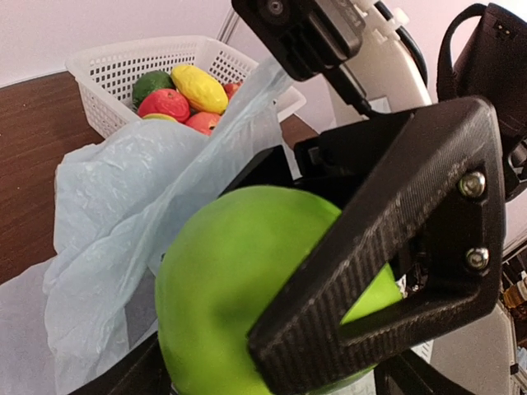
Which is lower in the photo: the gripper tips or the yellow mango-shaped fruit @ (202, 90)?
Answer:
In the photo, the gripper tips appear lower than the yellow mango-shaped fruit @ (202, 90).
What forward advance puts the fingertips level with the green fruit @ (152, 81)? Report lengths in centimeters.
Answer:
35.1cm or so.
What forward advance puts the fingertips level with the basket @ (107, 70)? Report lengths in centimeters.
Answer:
31.4cm or so.
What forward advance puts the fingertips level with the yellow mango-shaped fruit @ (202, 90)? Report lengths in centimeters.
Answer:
33.6cm or so.
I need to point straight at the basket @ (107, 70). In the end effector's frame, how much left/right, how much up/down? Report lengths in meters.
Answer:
It's 0.244m left and 0.134m up in the gripper's frame.
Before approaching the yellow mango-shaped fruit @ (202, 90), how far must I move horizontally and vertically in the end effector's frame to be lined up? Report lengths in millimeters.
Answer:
The gripper should go 102mm left and 88mm up.
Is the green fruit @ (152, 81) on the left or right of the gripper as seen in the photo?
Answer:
Going by the photo, left.
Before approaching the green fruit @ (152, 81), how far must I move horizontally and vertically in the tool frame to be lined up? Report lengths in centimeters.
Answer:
The gripper should go 18.5cm left and 10.8cm up.
